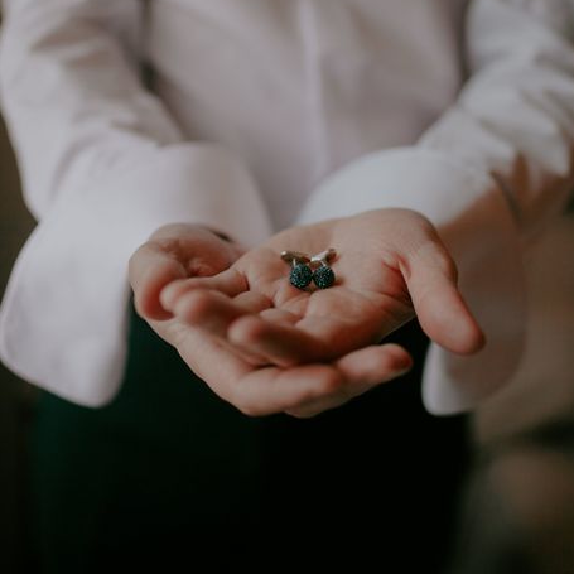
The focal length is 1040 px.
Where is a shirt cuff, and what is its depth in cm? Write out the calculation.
Location: (96, 257)
Edges: (10, 369), (212, 146)
Size in the image = sqrt((212 - 10)^2 + (369 - 146)^2) = 301 px
Physical size ≈ 15.5 cm
Distance = focal length * physical size / size in the image = 1040 * 15.5 / 301 = 53.6 cm
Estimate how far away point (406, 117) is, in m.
0.658
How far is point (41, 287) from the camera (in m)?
0.544
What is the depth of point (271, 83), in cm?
64.1
